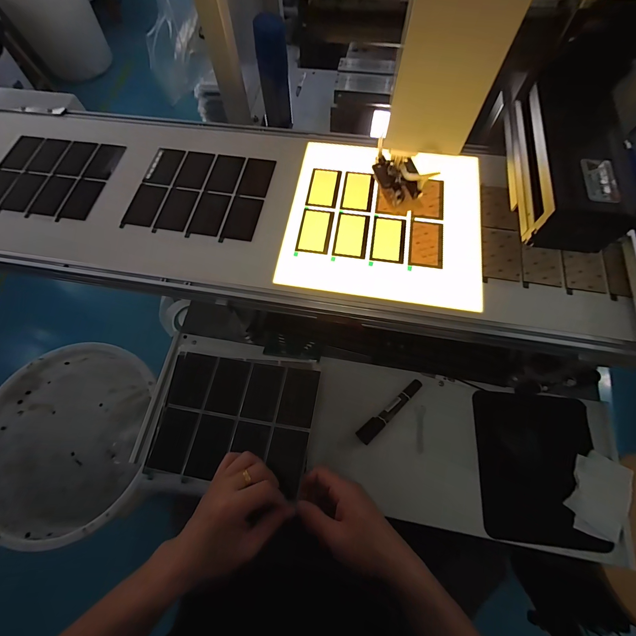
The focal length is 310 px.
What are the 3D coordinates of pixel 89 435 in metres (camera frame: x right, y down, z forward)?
(-0.763, 0.394, 1.014)

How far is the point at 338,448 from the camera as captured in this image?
1.685 ft

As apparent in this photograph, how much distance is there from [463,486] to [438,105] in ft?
1.743

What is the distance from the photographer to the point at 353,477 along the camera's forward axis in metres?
0.499

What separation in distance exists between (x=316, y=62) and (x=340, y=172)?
1038 mm

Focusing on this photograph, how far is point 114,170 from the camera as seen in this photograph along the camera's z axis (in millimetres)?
557

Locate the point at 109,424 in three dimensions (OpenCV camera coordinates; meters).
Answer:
(-0.737, 0.377, 1.077)

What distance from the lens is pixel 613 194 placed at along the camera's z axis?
1.108 feet

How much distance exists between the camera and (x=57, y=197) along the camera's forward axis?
21.17 inches

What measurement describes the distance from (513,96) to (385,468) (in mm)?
580

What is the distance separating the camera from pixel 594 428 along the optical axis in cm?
52.6

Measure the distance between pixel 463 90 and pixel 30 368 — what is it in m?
1.034

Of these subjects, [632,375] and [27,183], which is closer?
[27,183]

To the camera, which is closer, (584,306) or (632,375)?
(584,306)

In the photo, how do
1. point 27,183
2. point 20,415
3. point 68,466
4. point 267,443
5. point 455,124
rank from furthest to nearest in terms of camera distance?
point 68,466 > point 20,415 > point 27,183 > point 267,443 > point 455,124

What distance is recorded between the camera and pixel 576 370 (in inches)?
21.50

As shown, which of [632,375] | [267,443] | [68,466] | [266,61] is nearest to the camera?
[267,443]

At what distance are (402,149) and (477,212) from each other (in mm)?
170

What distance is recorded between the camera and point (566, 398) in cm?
54.5

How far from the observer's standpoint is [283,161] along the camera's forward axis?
562mm

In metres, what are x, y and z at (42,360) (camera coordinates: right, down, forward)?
(-0.703, 0.110, 0.777)

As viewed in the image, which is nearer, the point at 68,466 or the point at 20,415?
the point at 20,415

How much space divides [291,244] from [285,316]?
0.144 meters
